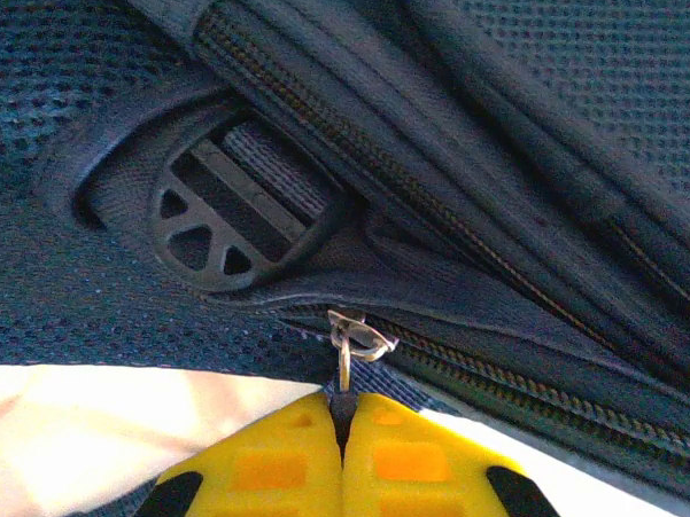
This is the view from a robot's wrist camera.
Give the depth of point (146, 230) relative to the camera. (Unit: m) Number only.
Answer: 0.091
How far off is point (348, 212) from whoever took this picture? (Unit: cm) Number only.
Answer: 9.1
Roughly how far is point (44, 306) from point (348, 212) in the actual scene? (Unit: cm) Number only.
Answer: 7.6
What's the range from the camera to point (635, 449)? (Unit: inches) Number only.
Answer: 3.2
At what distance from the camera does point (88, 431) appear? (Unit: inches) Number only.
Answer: 4.9
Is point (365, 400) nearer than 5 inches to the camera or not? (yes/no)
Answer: yes
